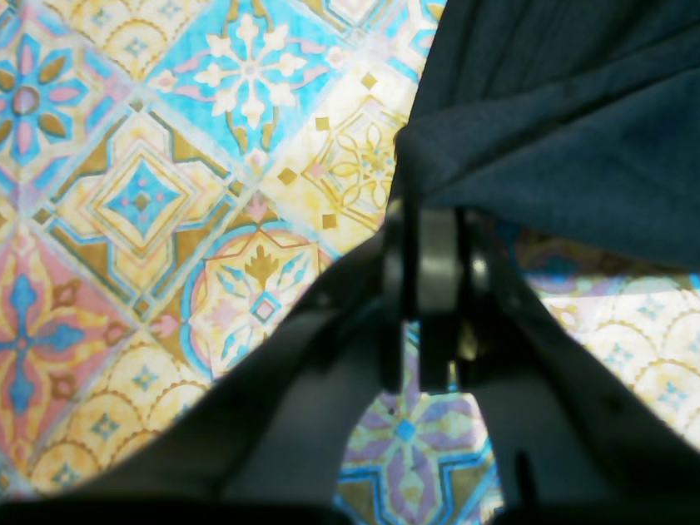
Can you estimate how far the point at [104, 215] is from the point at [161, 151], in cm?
4.4
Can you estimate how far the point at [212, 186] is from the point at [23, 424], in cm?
15.0
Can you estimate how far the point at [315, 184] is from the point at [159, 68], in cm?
11.0
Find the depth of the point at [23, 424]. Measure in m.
0.256
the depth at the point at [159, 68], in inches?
10.4
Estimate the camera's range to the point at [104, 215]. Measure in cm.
26.0
